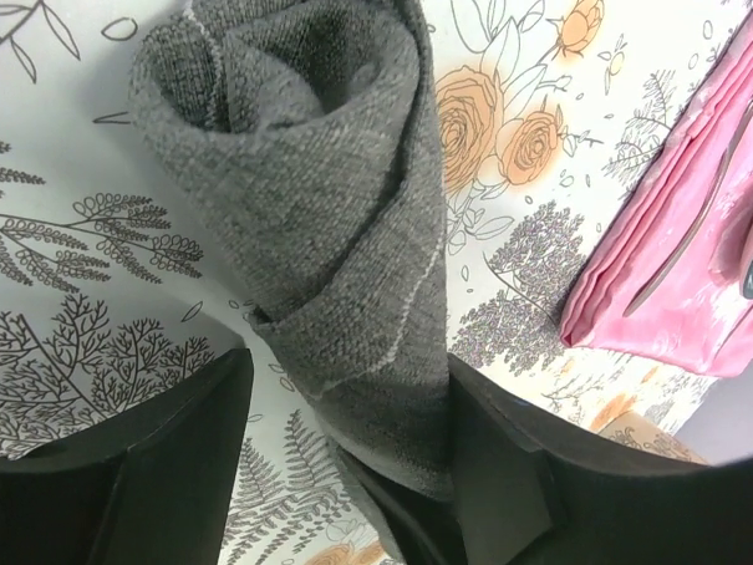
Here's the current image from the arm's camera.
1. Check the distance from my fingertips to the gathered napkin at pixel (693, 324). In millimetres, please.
371 mm
